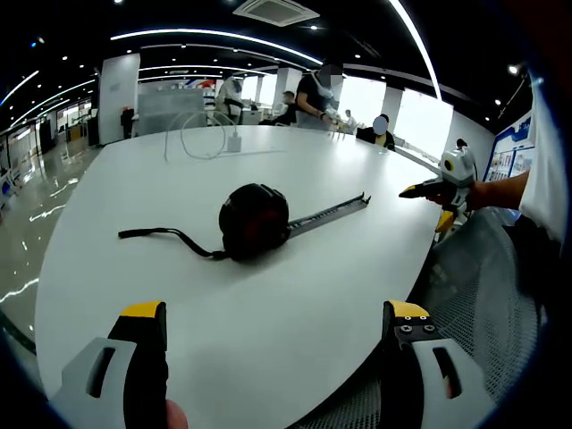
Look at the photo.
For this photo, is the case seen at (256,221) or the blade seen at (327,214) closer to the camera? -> the case
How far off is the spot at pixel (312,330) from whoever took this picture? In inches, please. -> 6.8 in
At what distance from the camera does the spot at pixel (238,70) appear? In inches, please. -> 201.5 in
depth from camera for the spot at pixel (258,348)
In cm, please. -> 14.9 cm
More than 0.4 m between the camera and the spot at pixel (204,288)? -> no
